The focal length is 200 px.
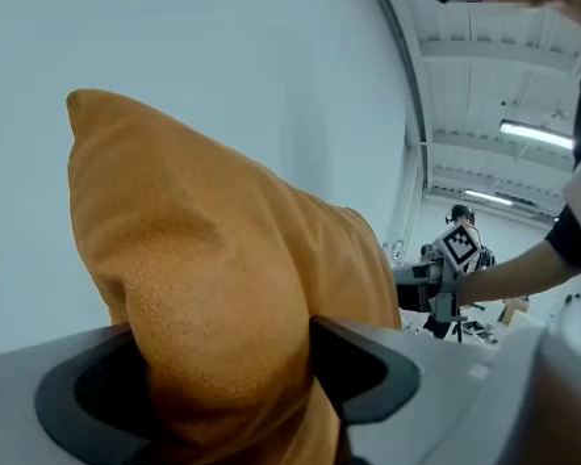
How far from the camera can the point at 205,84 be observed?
0.329 metres

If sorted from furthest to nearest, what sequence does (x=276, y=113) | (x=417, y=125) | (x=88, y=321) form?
(x=417, y=125) > (x=276, y=113) > (x=88, y=321)

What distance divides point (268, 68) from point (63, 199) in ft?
1.831

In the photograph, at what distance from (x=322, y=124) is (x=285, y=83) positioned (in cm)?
22.3

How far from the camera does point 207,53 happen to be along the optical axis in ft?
1.009

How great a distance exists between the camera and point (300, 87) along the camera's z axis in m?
0.547

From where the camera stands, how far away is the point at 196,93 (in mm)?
321

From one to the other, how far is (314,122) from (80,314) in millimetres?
834

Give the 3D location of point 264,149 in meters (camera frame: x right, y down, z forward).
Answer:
(-0.062, -0.222, 0.501)

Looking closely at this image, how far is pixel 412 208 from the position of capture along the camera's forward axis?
3566 mm

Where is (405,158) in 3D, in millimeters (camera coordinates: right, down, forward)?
(1796, -1109, 2869)

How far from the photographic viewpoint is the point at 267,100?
18.33 inches

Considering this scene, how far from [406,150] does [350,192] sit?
2.612 meters

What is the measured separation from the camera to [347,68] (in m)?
0.751

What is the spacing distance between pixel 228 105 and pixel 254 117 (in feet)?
0.263

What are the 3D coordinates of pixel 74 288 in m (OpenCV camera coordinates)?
(-0.382, 0.107, 0.220)

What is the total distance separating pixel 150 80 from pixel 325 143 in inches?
23.85

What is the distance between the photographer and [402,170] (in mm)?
2851

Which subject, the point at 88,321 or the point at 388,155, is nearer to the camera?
the point at 88,321

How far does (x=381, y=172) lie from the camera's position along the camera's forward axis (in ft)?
4.407

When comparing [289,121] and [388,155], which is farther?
[388,155]

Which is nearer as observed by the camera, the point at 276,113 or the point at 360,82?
the point at 276,113

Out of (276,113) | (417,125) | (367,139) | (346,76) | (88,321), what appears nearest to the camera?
(88,321)
